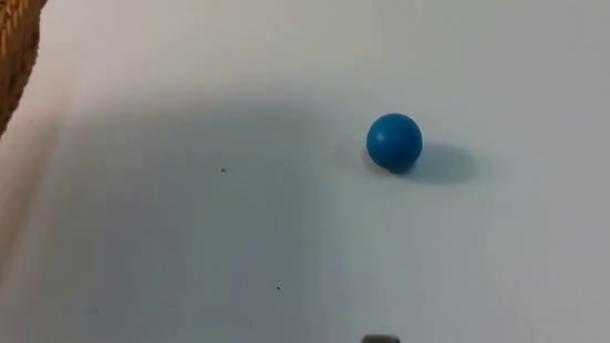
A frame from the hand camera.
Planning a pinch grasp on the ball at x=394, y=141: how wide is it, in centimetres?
4.3cm
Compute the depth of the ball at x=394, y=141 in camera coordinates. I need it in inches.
19.5in
